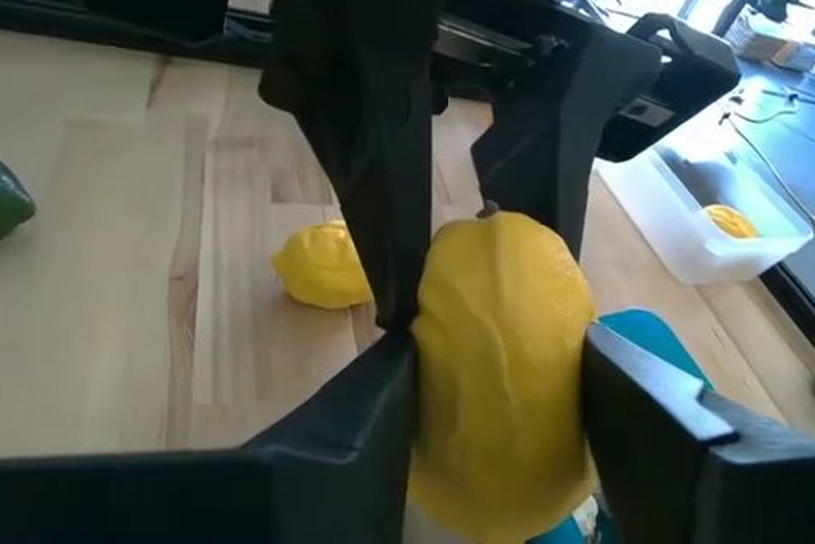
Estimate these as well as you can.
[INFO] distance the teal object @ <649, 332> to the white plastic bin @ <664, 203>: 19 cm
